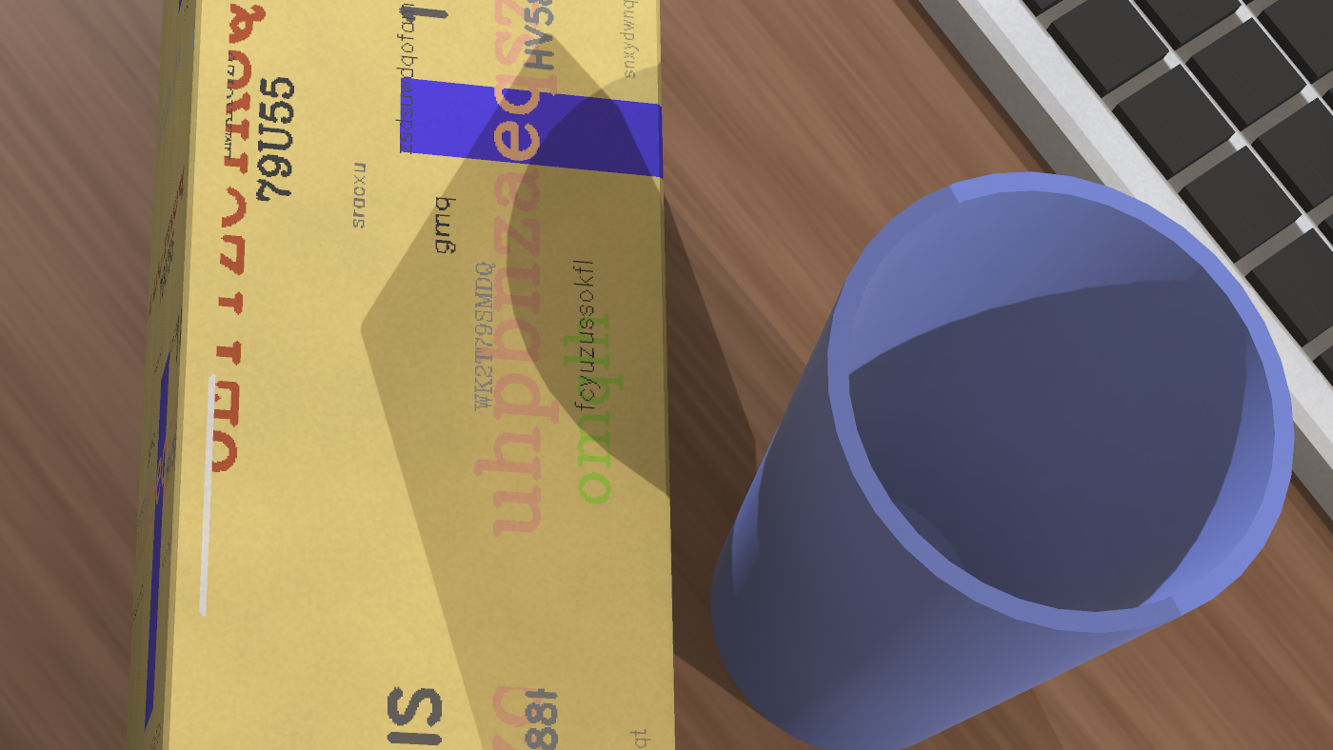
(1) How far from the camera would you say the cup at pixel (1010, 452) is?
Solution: 50.0 cm
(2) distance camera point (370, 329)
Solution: 44.9 cm
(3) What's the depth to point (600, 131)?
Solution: 47.1 cm
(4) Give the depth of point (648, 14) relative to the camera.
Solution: 48.1 cm
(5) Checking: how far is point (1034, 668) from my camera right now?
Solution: 44.2 cm
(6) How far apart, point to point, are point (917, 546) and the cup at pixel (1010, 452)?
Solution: 8.7 cm
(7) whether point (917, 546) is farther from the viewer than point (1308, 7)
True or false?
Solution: false
